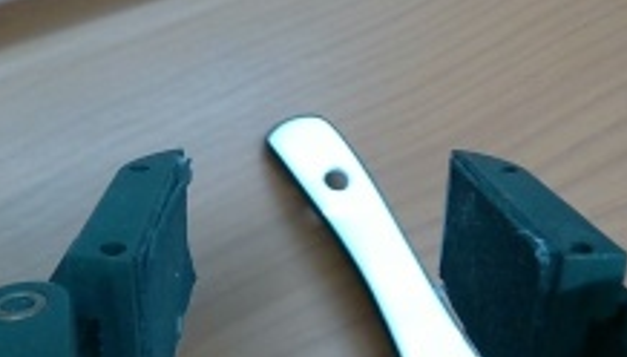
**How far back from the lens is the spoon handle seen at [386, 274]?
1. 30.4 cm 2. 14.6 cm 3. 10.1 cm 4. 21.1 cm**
2.

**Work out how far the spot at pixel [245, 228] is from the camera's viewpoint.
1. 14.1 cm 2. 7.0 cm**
1.

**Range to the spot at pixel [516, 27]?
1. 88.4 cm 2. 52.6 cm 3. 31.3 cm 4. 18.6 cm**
4.

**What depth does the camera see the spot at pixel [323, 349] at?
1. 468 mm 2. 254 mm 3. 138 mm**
3.

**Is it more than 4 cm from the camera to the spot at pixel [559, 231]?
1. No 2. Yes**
2.

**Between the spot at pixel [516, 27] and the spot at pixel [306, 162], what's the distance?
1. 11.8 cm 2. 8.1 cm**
2.

